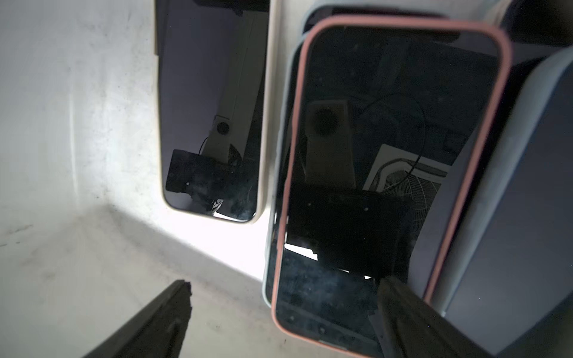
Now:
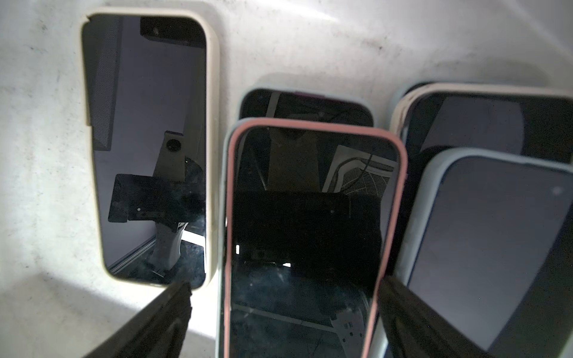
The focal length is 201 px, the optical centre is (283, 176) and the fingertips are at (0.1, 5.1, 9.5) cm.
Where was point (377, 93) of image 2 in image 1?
[458, 9]
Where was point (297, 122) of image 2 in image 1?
[375, 19]
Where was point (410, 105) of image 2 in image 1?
[511, 2]
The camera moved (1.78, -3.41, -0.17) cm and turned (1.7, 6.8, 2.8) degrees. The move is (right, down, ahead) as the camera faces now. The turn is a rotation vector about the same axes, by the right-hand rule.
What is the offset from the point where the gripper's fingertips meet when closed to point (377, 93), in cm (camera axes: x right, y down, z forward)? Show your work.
Same point in image 1: (458, 9)
Lens distortion: small
Without the rotation = (458, 9) rotated by (-1.7, -6.8, -2.8) degrees = (410, 25)
Shift in y = 25 - 93 = -68 px
Pixels from centre = 25 - 176 = -151 px
Depth = (focal length * move down - pixels from centre * move ahead) / shift = (201 * (-3.41) - (-151) * (-0.17)) / (-68) = (-685.41 - 25.67) / (-68) = -711.08 / (-68) = 10.5 cm
Right of the camera ~ 4.9 cm
Down from the camera ~ -4.1 cm
Offset = (right, down, depth) - fingertips = (4.9, -4.1, 10.5) - (0.1, 5.1, 9.5) = (4.8, -9.2, 1.0) cm
If I closed now, would that point be between the fingertips? no
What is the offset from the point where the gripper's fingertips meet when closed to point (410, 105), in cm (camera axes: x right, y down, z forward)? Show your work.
Same point in image 1: (511, 2)
Lens distortion: small
Without the rotation = (511, 2) rotated by (-1.7, -6.8, -2.8) degrees = (451, 21)
Shift in y = 21 - 105 = -84 px
Pixels from centre = 21 - 176 = -155 px
Depth = (focal length * move down - pixels from centre * move ahead) / shift = (201 * (-3.41) - (-155) * (-0.17)) / (-84) = (-685.41 - 26.35) / (-84) = -711.76 / (-84) = 8.5 cm
Right of the camera ~ 5.4 cm
Down from the camera ~ -2.8 cm
Offset = (right, down, depth) - fingertips = (5.4, -2.8, 8.5) - (0.1, 5.1, 9.5) = (5.3, -7.9, -1.0) cm
If I closed now, would that point be between the fingertips? no
